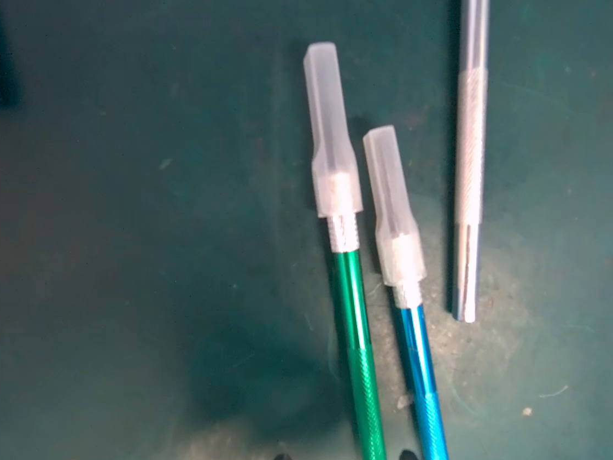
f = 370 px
fingertips to the translucent cap seen at [334, 167] along approach axis (centimeters) = 4
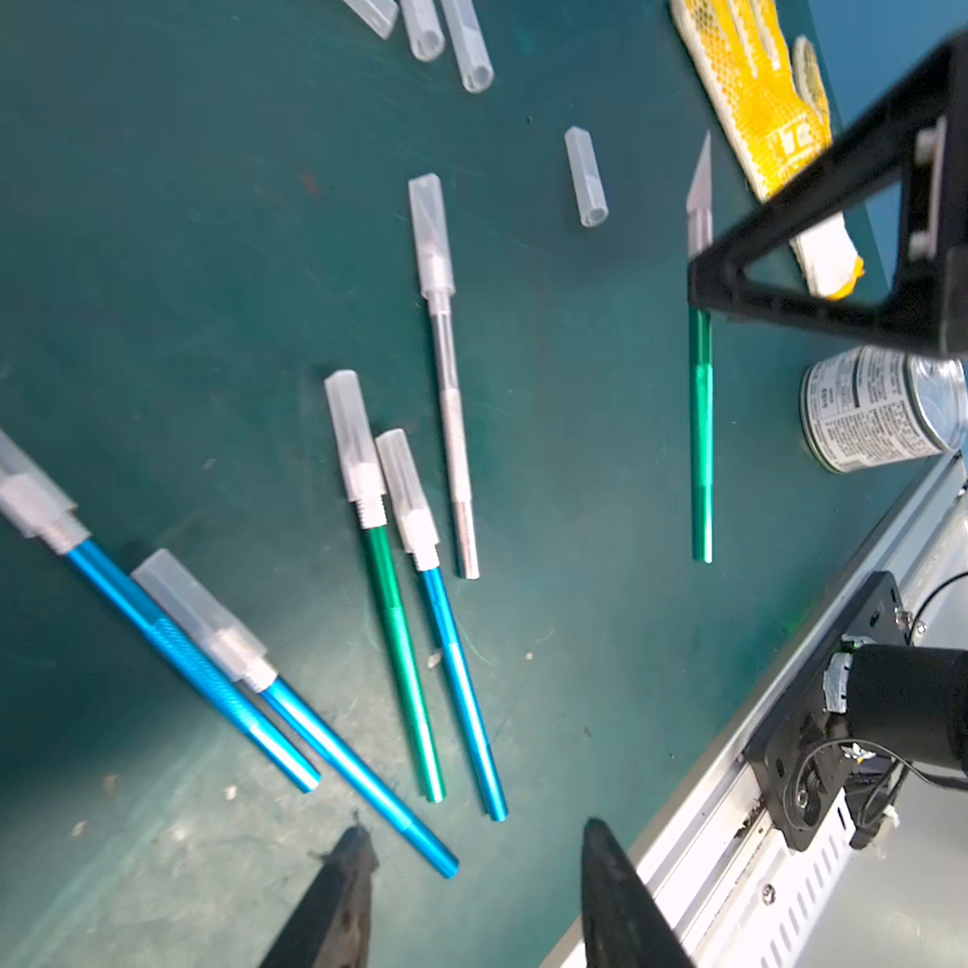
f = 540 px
fingertips to the translucent whitish plastic cap seen at [192, 607] along approach axis (centimeters) = 6
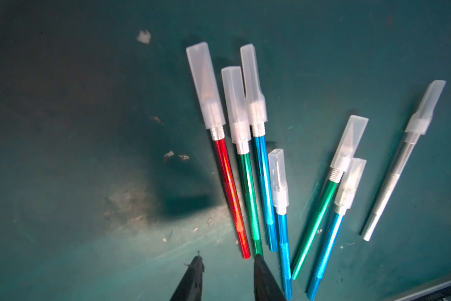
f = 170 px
fingertips to the cap seen at [198, 51] along approach axis (centimeters) = 5
